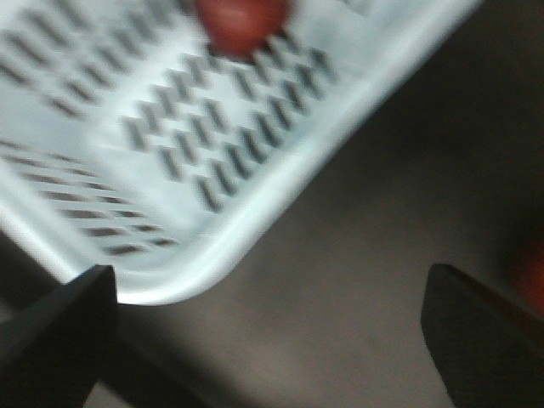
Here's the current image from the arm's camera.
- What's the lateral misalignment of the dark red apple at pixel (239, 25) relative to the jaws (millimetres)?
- Maybe 21 millimetres to the left.
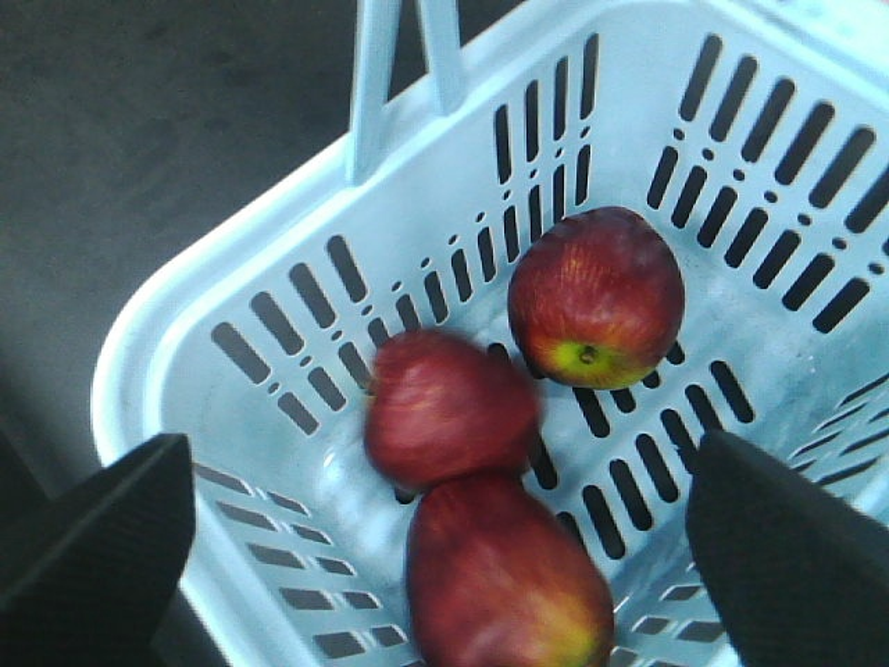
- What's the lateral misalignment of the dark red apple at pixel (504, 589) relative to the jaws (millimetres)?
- Maybe 21 millimetres to the right.
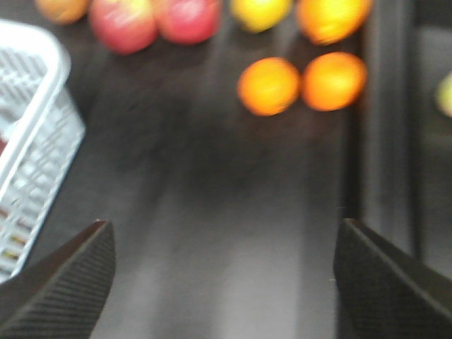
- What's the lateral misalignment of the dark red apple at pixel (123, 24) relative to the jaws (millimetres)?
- Maybe 137 millimetres to the left.
